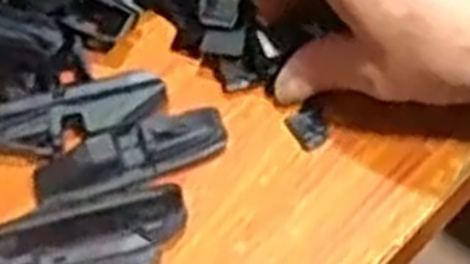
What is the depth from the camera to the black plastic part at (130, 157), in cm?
41.8
